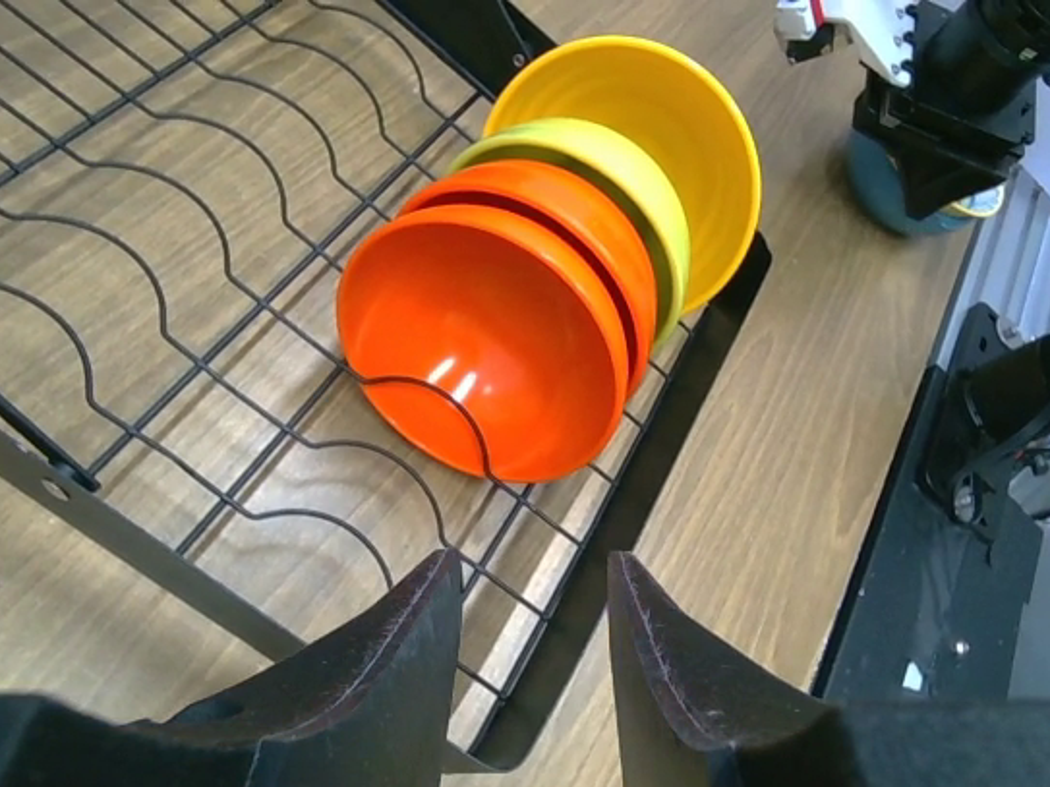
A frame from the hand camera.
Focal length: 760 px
Operator: gripper aperture needed for the glossy red-orange round bowl at (x=468, y=300)? Give it in cm. Roughly is fine. Answer in JSON.
Robot: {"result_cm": 11}
Operator: camera to the rack distance pls
Give it in cm. Roughly is fine. Answer in JSON.
Robot: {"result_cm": 31}
Operator: Need depth of the glossy red-orange round bowl at (x=468, y=300) from the camera. Give it in cm. Roughly is fine. Answer in JSON.
Robot: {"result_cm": 29}
